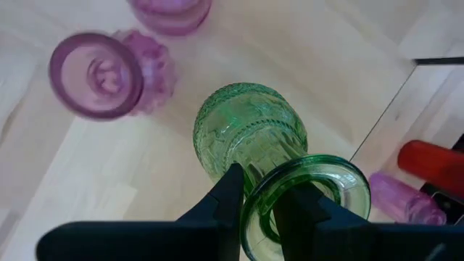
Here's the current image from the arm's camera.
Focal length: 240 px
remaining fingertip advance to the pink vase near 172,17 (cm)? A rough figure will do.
12 cm
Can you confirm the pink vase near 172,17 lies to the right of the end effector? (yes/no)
no
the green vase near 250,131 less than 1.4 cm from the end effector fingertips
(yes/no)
no
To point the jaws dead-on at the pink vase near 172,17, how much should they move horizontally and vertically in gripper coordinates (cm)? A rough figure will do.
6 cm left and 8 cm up
